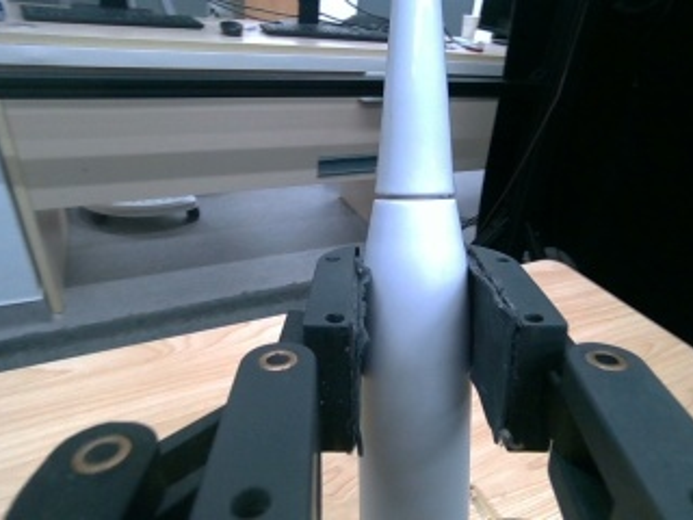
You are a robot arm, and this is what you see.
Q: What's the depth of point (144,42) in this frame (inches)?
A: approx. 42.9 in
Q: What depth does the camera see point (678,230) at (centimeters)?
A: approx. 106.9 cm
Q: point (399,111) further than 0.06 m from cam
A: yep
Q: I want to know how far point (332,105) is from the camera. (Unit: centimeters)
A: approx. 139.9 cm
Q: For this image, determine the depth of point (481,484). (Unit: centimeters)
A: approx. 33.4 cm
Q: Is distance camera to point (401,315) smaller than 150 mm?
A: yep
